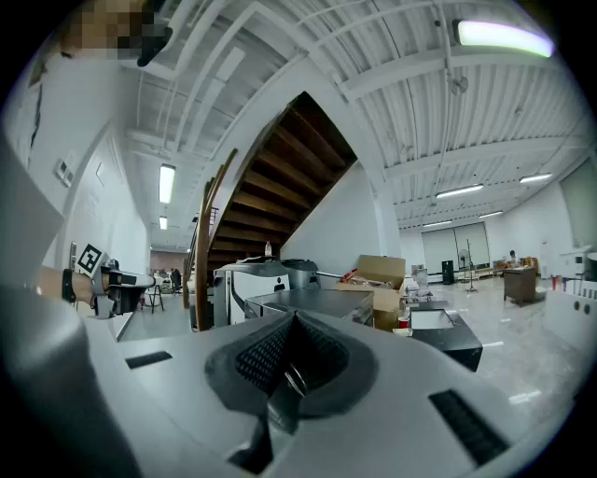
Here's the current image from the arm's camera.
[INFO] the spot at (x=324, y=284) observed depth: 6 feet.
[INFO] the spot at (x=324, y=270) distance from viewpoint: 7 feet.
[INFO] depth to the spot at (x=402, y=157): 6 feet.
